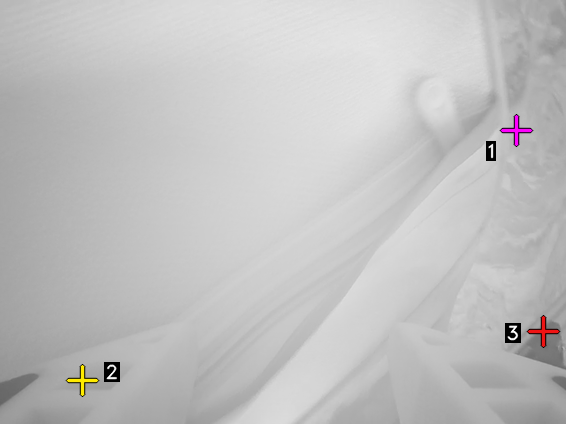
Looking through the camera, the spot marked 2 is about 68 mm away.
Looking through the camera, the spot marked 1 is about 424 mm away.
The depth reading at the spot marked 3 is 475 mm.
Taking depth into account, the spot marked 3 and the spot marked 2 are 583 mm apart.
